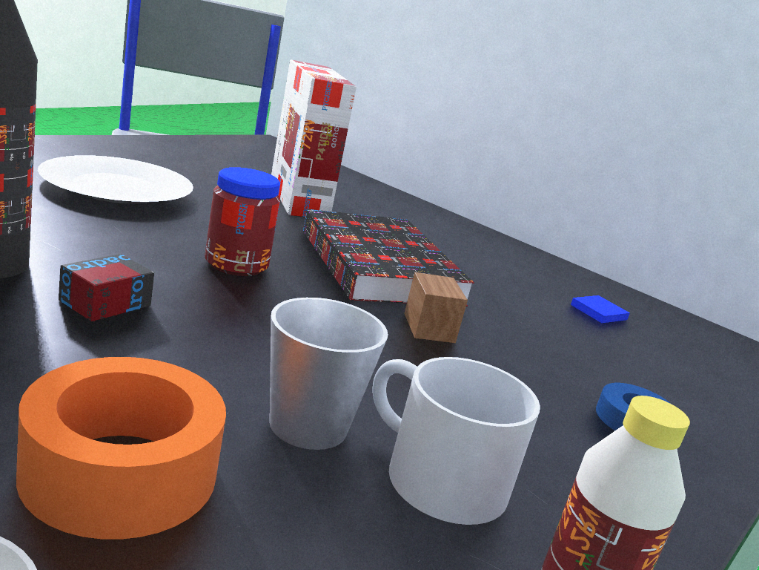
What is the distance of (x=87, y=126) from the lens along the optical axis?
3.860m

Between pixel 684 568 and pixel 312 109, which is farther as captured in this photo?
pixel 312 109

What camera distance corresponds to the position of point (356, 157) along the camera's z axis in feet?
4.252

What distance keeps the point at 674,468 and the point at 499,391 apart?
15.8 centimetres

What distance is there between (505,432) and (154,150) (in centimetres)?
86.7

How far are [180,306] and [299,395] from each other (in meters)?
0.228

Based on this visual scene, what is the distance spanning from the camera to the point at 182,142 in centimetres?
122.7

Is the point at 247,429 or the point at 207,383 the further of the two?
the point at 247,429

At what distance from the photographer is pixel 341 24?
1272 millimetres

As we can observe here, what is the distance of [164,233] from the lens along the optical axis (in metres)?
0.829

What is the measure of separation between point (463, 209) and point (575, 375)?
0.503m

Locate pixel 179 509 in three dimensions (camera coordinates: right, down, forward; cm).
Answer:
(-11.2, 12.6, 41.4)

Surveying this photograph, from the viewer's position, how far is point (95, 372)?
0.455 meters

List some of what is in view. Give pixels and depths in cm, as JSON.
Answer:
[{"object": "block", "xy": [435, 307], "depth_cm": 70.5}, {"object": "tile", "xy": [600, 309], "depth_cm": 87.9}]

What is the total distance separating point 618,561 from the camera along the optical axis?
38.3 cm

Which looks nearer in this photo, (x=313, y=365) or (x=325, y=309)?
(x=313, y=365)

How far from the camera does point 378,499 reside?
478 mm

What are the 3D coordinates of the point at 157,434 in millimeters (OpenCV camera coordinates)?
(-145, 97, 480)
